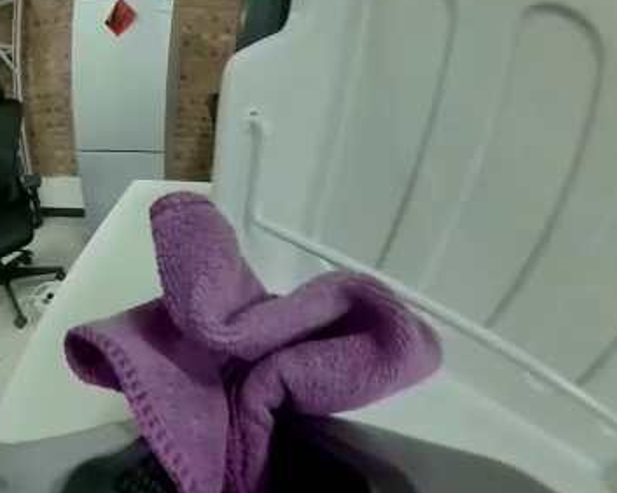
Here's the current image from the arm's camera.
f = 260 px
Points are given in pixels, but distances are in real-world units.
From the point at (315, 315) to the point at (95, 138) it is 58.8 inches.
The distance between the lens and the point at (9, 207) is 30.1 inches.
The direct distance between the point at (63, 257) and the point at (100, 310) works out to 61.5 inches.
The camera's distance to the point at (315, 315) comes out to 3.7 inches.
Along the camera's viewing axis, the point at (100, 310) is 7.5 inches out.
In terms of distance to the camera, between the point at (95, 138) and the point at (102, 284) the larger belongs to the point at (95, 138).
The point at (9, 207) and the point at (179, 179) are 44.4 inches apart.
